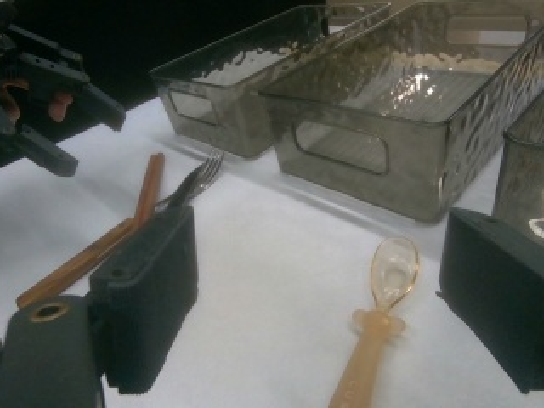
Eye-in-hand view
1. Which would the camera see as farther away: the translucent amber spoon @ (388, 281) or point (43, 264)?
Probably point (43, 264).
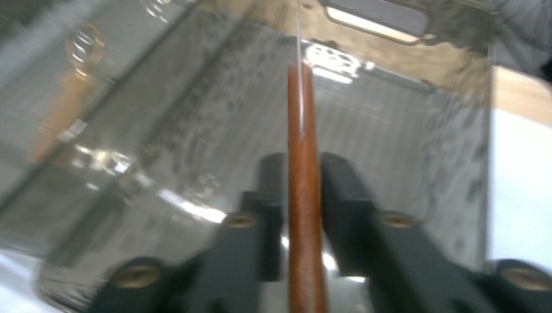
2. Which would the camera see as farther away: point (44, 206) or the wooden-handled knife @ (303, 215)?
Probably point (44, 206).
